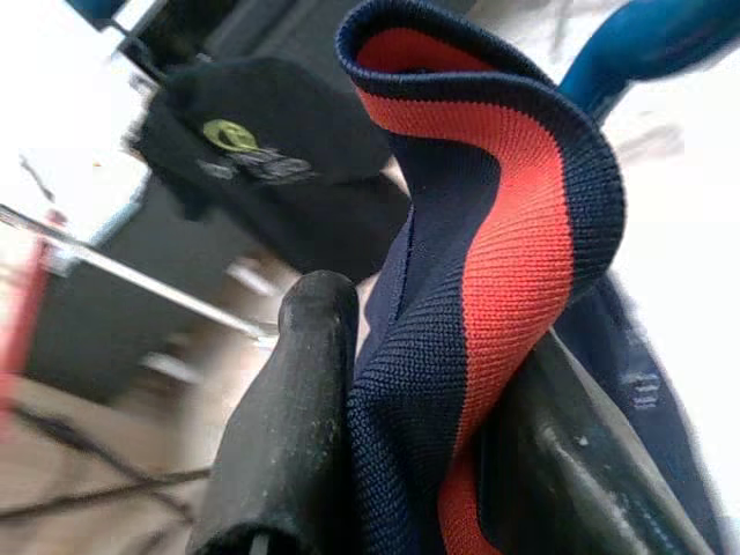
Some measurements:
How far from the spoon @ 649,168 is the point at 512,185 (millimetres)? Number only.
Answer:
Not in the image.
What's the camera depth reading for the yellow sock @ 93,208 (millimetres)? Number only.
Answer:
Not in frame.
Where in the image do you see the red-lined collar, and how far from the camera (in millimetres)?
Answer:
509,230, 59 millimetres
